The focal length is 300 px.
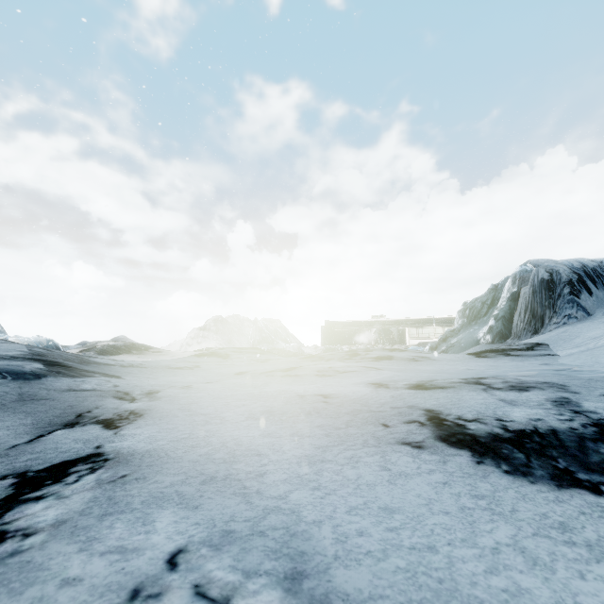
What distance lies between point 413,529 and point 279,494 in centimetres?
42

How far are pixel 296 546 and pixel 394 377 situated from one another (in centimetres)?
300

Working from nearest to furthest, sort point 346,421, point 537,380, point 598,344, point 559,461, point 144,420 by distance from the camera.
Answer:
1. point 559,461
2. point 346,421
3. point 144,420
4. point 537,380
5. point 598,344

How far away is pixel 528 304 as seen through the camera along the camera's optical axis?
34.2 feet

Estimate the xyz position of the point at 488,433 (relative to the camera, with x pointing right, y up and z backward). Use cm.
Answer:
(86, -61, -139)

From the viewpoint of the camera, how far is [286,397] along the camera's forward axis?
8.61 ft

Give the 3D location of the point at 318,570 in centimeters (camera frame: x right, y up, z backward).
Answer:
(4, -61, -68)

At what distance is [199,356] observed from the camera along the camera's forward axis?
14617 millimetres

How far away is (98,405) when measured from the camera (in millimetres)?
2373

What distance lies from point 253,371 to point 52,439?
387cm

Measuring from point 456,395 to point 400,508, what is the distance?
140cm

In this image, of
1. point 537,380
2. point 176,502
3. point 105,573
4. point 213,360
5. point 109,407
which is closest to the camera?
point 105,573

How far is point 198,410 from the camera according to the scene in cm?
223

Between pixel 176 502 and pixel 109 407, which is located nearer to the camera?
pixel 176 502

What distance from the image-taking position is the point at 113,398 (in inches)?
100

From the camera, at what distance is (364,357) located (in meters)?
6.55

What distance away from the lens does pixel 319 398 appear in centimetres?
248

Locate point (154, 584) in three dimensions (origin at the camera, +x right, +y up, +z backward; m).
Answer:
(-0.31, -0.60, -0.64)

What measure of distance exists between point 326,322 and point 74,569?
54.7m

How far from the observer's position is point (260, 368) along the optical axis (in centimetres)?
655

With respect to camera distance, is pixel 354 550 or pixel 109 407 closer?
pixel 354 550

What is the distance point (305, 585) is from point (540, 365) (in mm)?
5593

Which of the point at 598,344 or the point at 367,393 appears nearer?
the point at 367,393
